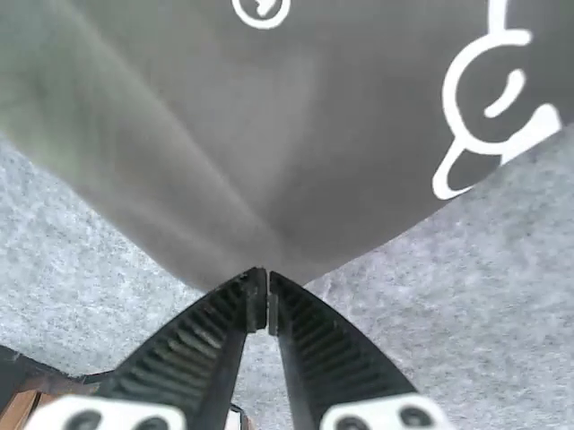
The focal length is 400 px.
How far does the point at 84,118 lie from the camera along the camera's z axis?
133 mm

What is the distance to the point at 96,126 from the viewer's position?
13.5 cm

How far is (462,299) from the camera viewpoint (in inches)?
7.02

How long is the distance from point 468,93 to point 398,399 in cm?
8.8

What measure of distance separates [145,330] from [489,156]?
19.1 centimetres

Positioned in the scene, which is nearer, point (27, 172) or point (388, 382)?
point (388, 382)

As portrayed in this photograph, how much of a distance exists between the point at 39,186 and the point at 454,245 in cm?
16.9

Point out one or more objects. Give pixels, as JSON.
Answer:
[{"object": "dark shirt", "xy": [287, 133]}]

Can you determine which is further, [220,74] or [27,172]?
[27,172]

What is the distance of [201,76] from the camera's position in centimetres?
12.2

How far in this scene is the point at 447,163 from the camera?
132 millimetres

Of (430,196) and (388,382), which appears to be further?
(430,196)

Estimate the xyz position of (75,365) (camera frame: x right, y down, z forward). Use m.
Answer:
(-0.141, 0.097, 0.261)

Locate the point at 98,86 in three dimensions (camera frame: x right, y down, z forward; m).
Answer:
(-0.061, -0.040, 0.125)

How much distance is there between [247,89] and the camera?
12.2 centimetres

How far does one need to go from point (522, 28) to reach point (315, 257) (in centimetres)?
10.0

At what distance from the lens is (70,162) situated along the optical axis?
5.73 inches

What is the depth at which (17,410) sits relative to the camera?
281 millimetres
